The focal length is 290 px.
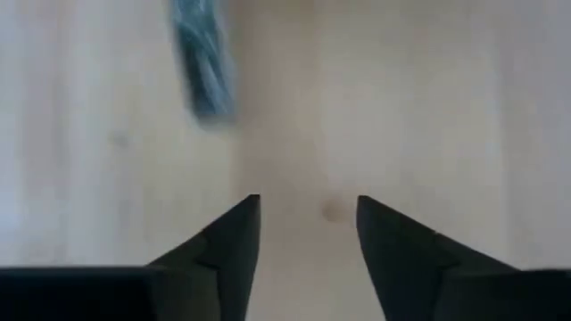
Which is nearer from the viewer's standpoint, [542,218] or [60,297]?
[60,297]

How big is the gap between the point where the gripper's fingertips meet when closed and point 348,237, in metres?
0.052

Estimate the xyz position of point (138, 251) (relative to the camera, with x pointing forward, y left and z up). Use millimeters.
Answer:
(156, 79, -50)

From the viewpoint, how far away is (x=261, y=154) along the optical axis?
15.6 centimetres

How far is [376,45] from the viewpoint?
15.7 cm

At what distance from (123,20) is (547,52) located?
23.3 centimetres

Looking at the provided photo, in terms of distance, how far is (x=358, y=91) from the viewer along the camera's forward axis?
0.156m

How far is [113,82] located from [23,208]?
3.42 inches

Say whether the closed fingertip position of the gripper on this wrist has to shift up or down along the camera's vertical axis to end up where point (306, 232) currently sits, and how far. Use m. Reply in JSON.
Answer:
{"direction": "down", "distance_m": 0.020}

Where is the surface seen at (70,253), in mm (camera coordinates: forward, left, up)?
(158, 118, -52)

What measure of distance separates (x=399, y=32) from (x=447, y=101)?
45mm

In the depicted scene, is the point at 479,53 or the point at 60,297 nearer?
the point at 60,297

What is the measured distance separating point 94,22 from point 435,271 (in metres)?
0.206

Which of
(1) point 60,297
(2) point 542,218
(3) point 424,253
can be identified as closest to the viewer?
(1) point 60,297

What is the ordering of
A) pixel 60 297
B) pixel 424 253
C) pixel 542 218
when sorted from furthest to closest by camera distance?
pixel 542 218 → pixel 424 253 → pixel 60 297

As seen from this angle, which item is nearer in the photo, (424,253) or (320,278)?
(424,253)

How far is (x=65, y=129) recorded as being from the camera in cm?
16.4

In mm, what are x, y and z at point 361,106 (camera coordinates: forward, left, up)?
(155, -42, 28)

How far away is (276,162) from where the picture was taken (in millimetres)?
155

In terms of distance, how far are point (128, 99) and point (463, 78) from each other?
0.602ft

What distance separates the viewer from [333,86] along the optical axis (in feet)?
0.514

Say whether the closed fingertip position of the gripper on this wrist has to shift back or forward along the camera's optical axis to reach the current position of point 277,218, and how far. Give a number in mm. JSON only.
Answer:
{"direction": "forward", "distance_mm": 44}

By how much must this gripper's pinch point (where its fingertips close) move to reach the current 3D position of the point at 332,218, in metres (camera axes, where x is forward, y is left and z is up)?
(0.043, -0.015, -0.013)

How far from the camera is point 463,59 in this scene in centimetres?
15.4

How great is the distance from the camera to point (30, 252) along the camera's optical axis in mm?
160

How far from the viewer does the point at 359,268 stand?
14.9cm

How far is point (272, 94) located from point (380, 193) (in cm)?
7.8
